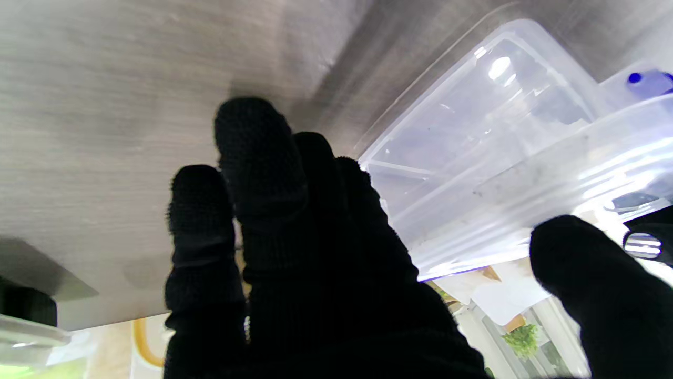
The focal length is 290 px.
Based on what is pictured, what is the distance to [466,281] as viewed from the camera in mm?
728

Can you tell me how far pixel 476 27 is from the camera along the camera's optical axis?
0.115 m

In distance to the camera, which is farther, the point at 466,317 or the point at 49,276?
the point at 466,317

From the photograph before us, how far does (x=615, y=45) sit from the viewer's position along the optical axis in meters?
0.149

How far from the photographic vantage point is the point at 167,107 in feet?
0.356

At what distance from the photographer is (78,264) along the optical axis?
202 mm

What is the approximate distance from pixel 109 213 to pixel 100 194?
2.2cm

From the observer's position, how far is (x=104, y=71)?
0.090m

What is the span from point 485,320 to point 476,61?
0.712 meters

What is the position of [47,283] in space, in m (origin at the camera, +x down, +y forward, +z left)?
(0.075, 0.218, 0.229)

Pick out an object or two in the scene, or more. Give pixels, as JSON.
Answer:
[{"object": "container", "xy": [499, 131]}]

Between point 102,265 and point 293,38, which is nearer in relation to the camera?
point 293,38

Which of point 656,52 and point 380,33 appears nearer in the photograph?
point 380,33

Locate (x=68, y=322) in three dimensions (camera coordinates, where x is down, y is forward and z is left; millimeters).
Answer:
(155, 322, 314)

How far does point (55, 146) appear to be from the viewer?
0.109m

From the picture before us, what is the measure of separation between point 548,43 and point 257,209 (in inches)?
6.05

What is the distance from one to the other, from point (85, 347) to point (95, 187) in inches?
15.04

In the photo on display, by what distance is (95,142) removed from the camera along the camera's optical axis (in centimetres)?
11.3
